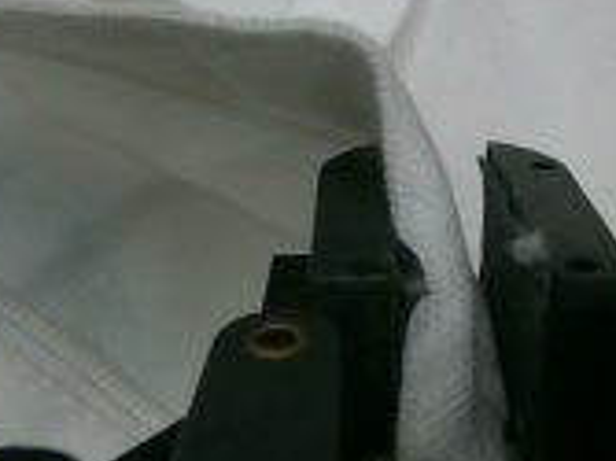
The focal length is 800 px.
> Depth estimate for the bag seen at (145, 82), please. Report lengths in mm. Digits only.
114
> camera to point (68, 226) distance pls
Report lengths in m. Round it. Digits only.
0.12
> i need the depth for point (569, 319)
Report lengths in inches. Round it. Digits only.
3
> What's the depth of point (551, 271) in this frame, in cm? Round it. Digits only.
7
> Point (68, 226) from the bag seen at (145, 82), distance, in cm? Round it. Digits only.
2
